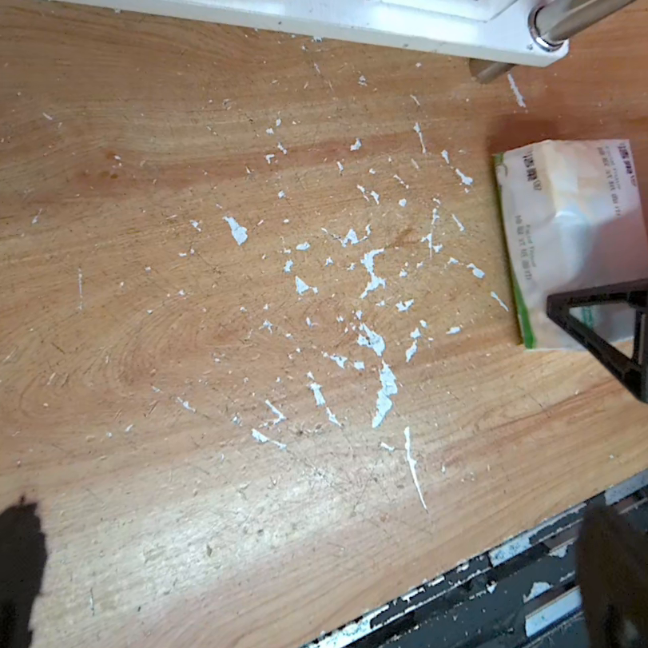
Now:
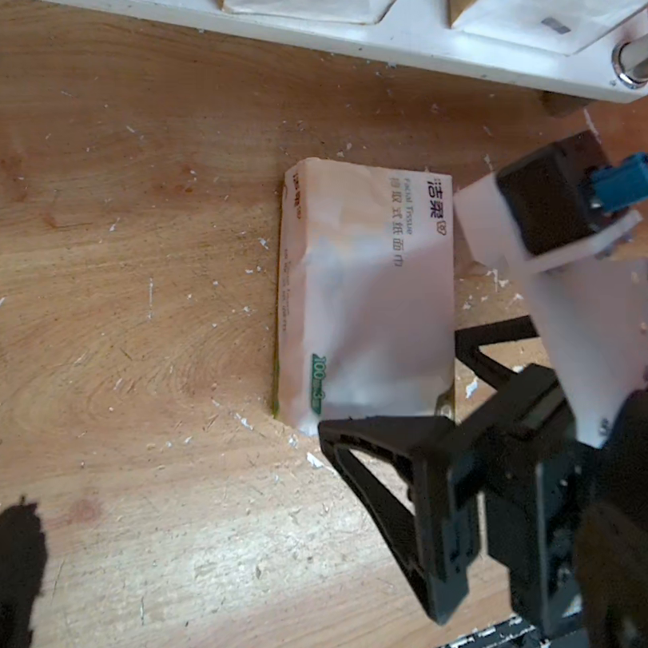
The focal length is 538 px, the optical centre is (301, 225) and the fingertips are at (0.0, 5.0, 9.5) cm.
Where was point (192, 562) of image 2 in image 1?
[141, 547]
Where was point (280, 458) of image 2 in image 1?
[225, 436]
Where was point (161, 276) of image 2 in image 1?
[90, 266]
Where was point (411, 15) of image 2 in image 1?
out of view
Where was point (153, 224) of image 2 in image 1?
[79, 213]
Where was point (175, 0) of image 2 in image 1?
out of view
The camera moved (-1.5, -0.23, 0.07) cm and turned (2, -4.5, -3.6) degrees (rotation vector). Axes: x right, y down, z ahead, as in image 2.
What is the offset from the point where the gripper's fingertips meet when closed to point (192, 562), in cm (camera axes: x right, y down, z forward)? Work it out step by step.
Same point in image 1: (141, 547)
Lens distortion: small
Corrected for the turn = (141, 547) rotated by (-2, 4.5, 3.6) degrees = (163, 556)
Shift in x = 163 − 192 = -29 px
Pixels from centre = 163 − 301 = -138 px
Depth = (focal length × move right − pixels from centre × move ahead) ÷ shift = (538 × (-1.5) − (-138) × 0.07) ÷ (-29) = (-807 − (-9.66)) ÷ (-29) = -797.34 ÷ (-29) = 27.5 cm
Right of the camera ≈ -5.6 cm
Down from the camera ≈ 16.2 cm
From the fingertips = (right, down, depth) − fingertips = (-5.6, 16.2, 27.5) − (0.0, 5.0, 9.5) = (-5.6, 11.2, 18.0) cm
If I closed now, would that point be between the fingertips? no
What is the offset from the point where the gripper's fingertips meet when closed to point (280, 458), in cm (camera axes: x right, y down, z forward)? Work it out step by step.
Same point in image 1: (225, 436)
Lens distortion: small
Corrected for the turn = (225, 436) rotated by (-2, 4.5, 3.6) degrees = (253, 452)
Shift in x = 253 − 280 = -27 px
Pixels from centre = 253 − 301 = -48 px
Depth = (focal length × move right − pixels from centre × move ahead) ÷ shift = (538 × (-1.5) − (-48) × 0.07) ÷ (-27) = (-807 − (-3.36)) ÷ (-27) = -803.64 ÷ (-27) = 29.8 cm
Right of the camera ≈ -1.1 cm
Down from the camera ≈ 12.1 cm
From the fingertips = (right, down, depth) − fingertips = (-1.1, 12.1, 29.8) − (0.0, 5.0, 9.5) = (-1.1, 7.1, 20.3) cm
If I closed now, would that point be between the fingertips? no
